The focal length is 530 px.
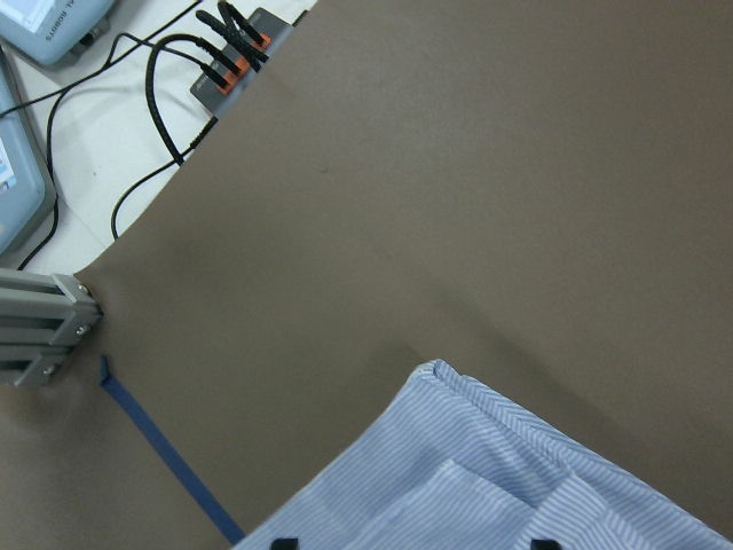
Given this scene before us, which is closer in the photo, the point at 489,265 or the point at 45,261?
the point at 489,265

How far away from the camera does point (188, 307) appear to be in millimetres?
322

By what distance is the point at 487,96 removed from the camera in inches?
11.52

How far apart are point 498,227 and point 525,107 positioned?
0.068 metres

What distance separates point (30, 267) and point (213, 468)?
31.4 centimetres

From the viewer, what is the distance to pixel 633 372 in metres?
0.255

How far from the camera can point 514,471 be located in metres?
0.252

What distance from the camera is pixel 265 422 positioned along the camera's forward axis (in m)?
0.300

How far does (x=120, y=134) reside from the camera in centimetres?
48.0

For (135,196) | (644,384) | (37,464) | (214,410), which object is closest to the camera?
(644,384)

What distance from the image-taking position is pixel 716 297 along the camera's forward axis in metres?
0.250

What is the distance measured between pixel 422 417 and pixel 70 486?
0.231 meters

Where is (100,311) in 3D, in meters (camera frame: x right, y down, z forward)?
(-0.167, 0.024, 0.329)

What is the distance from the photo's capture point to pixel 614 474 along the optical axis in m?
0.248

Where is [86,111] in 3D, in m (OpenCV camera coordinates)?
(-0.264, -0.151, 0.495)

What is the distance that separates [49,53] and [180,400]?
1.191 ft

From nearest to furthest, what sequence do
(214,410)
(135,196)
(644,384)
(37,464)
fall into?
(644,384), (214,410), (37,464), (135,196)

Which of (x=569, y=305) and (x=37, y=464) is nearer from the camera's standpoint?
(x=569, y=305)

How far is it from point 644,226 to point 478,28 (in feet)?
0.467

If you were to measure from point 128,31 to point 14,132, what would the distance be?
138mm

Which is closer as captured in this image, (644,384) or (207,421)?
(644,384)

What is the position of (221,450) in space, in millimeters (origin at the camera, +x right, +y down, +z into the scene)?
(-84, 102, 304)

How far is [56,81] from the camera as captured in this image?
0.508m
